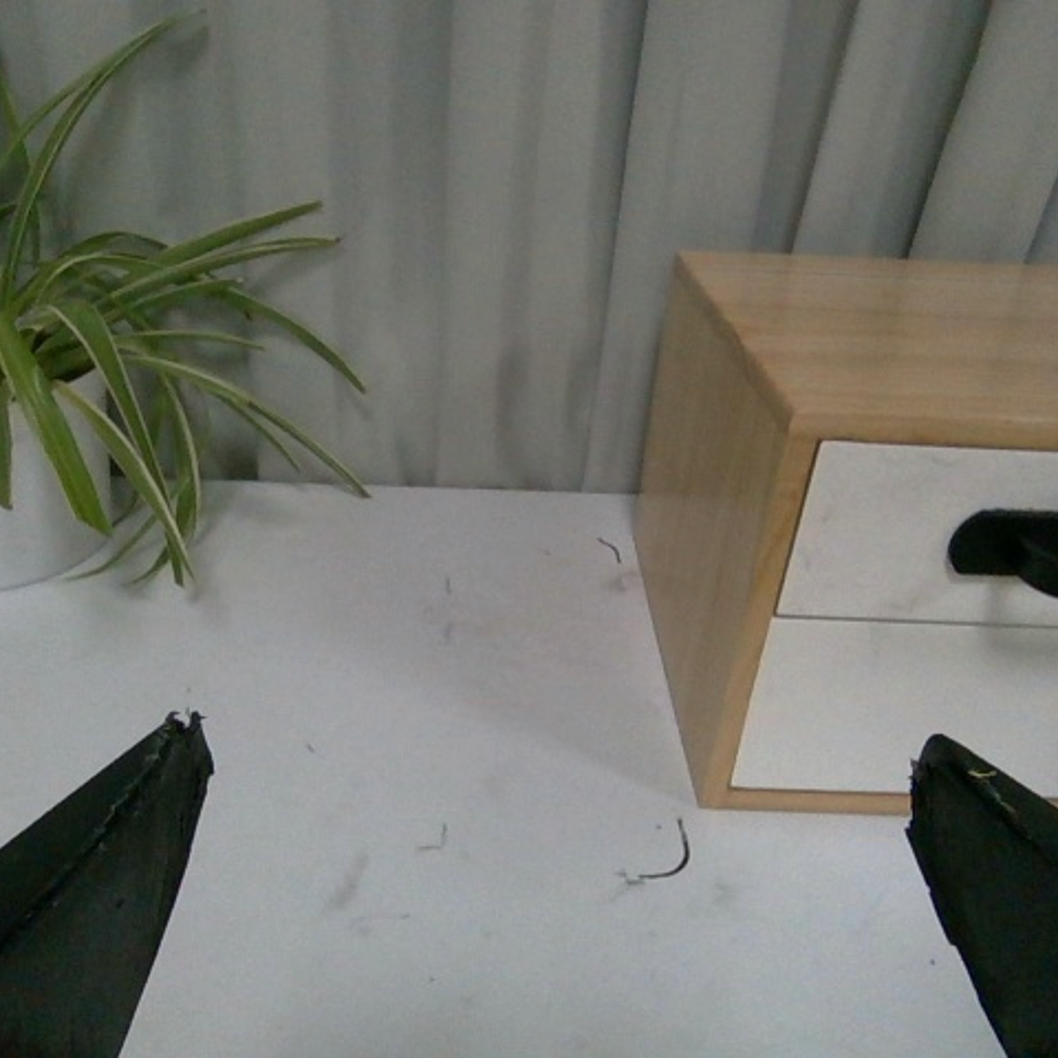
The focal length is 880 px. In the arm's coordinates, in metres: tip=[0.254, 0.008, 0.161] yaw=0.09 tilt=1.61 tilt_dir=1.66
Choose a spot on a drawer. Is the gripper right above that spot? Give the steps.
Drawer: at (876, 532)
Where the gripper would land: below the picture
Error right in the picture ≈ 0.154 m
Error up in the picture ≈ 0.224 m
Picture right, in the arm's axes = (cos(yaw), sin(yaw)) = (cos(0.09), sin(0.09)) = (0.996, 0.090)
Picture up, in the arm's axes = (-sin(yaw), cos(yaw)) = (-0.090, 0.996)
Move = error right × picture right + error up × picture up = 0.154 × (0.996, 0.090) + 0.224 × (-0.090, 0.996) = (0.133, 0.237) m
Goal = tip + move = (0.254, 0.008) + (0.133, 0.237) = (0.387, 0.245) m
Distance to move = √(0.133² + 0.237²) = 0.272 m
Lined up (within 0.02 m)? 0.272 ≥ 0.02, so no
